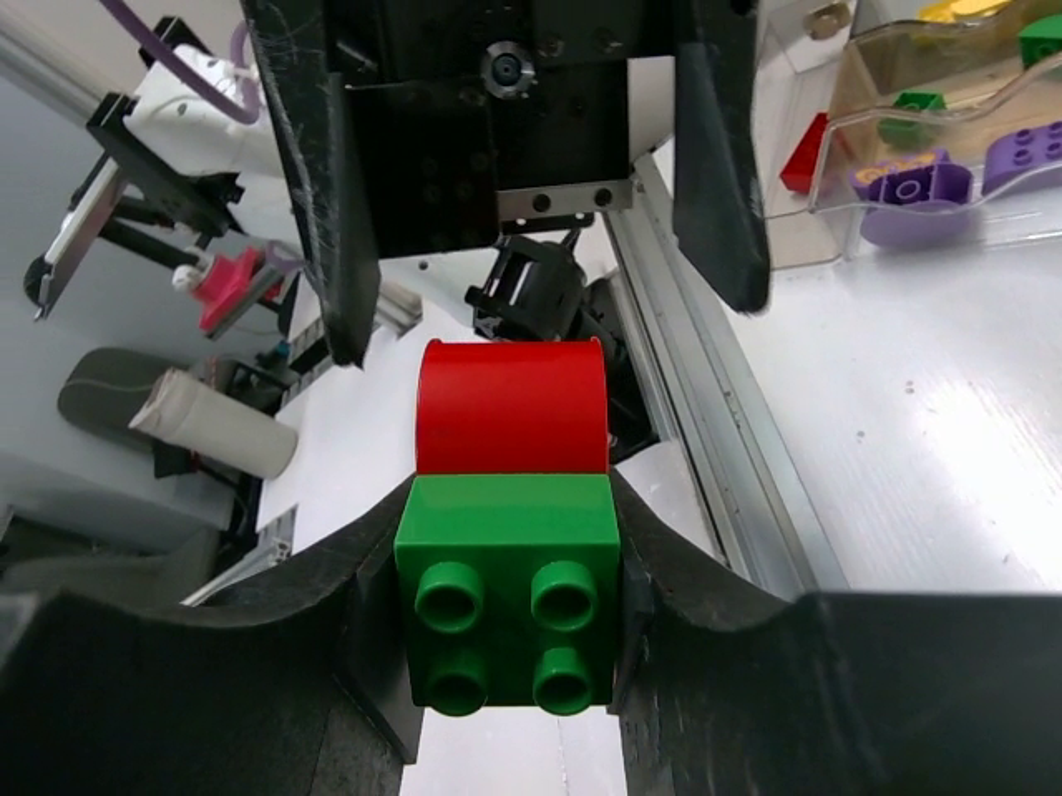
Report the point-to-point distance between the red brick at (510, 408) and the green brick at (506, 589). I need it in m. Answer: 0.030 m
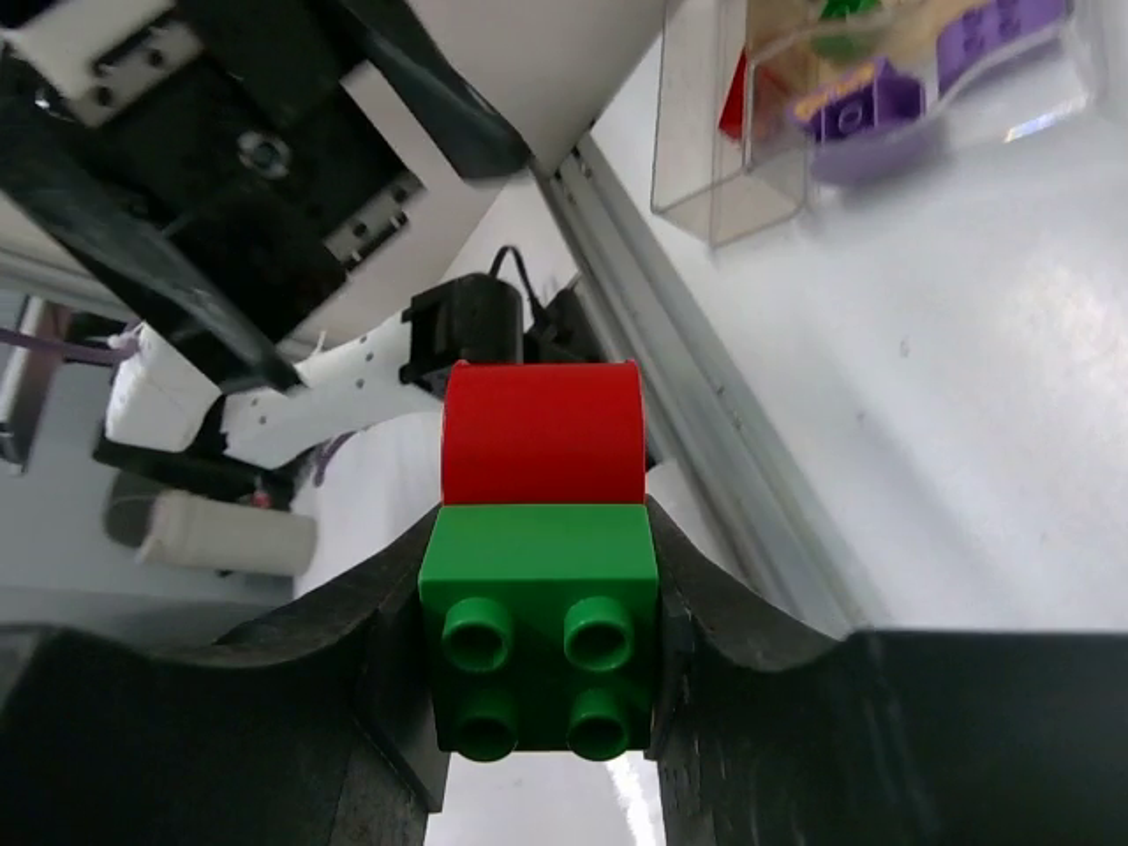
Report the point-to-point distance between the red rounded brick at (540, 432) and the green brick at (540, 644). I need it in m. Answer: 0.032 m
